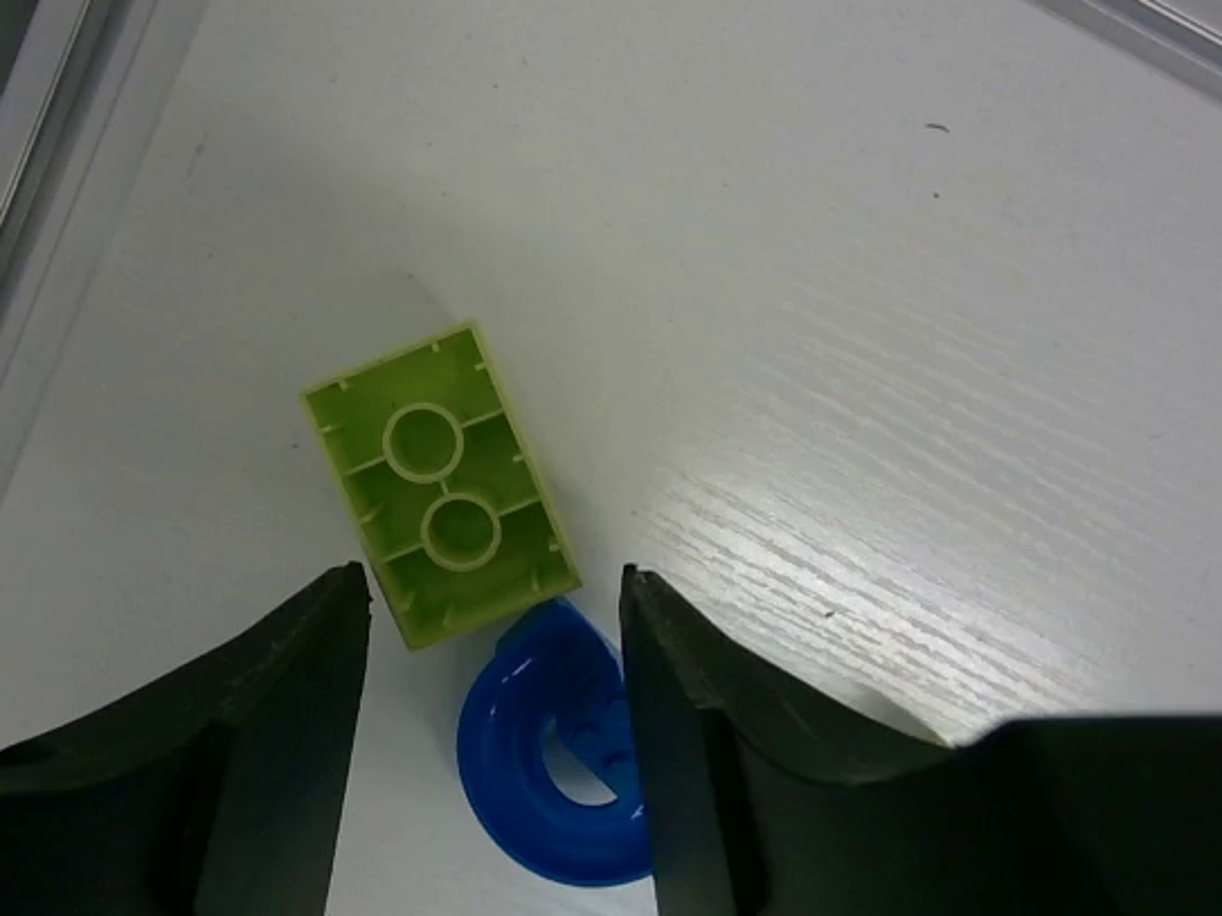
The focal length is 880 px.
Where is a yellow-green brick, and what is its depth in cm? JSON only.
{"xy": [435, 487], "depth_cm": 14.7}
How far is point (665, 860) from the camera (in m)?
0.101
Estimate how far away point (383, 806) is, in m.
0.175
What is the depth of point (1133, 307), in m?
0.163
